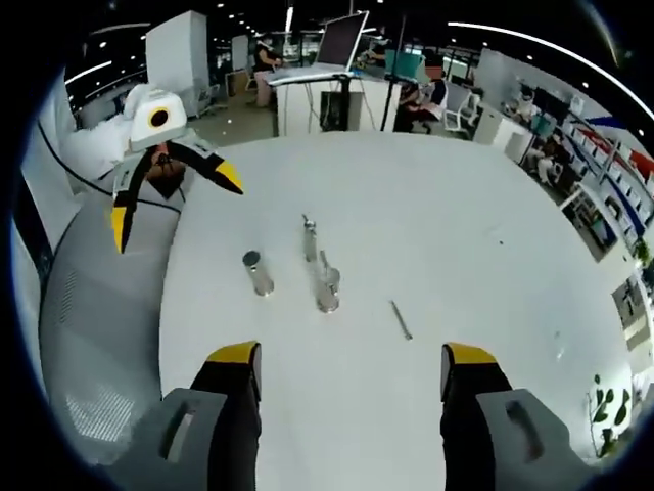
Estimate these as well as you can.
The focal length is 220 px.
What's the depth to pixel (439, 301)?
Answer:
Looks like 26.2 centimetres.
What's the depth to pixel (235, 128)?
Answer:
Looks like 227.6 centimetres.
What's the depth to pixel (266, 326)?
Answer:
Looks like 22.5 centimetres.
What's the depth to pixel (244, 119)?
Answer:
Looks like 250.4 centimetres.
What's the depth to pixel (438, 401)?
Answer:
Looks like 18.1 centimetres.
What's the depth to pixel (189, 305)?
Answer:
Looks like 22.5 centimetres.
